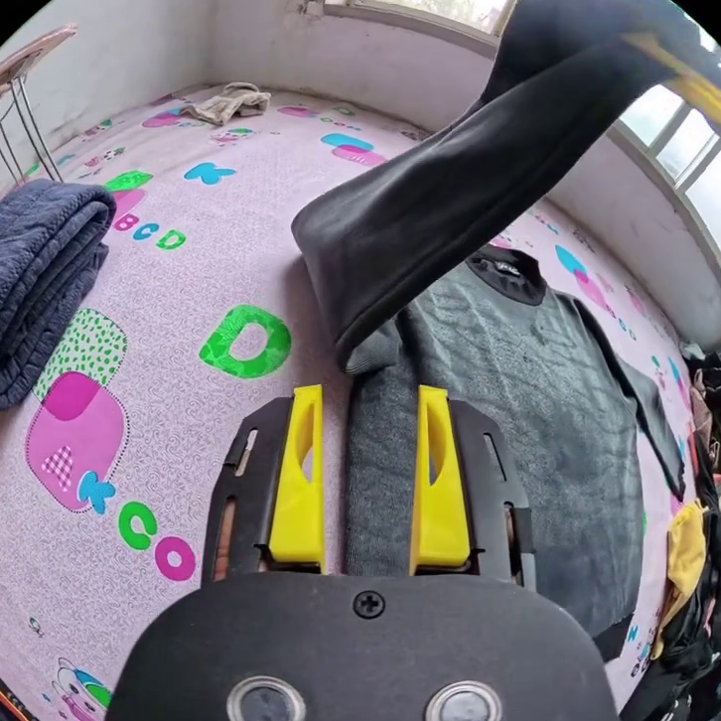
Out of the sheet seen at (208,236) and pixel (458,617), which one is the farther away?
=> the sheet seen at (208,236)
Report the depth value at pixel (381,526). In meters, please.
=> 0.255 meters
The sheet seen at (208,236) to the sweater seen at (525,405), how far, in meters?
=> 0.567 meters
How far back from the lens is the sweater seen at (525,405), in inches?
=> 14.7 inches
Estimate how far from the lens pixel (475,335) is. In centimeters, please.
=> 39.9 centimeters
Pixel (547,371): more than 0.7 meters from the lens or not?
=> no
